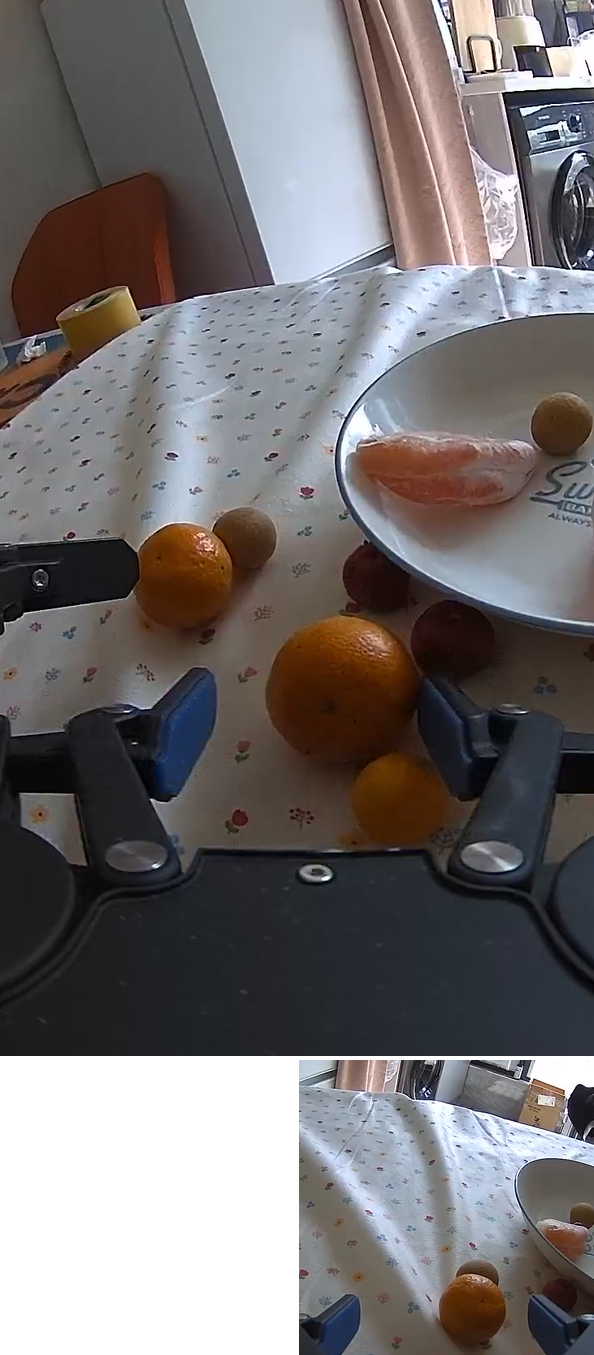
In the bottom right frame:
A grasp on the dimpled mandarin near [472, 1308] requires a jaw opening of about 3.8 centimetres.
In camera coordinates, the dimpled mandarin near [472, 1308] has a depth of 17.7 centimetres.
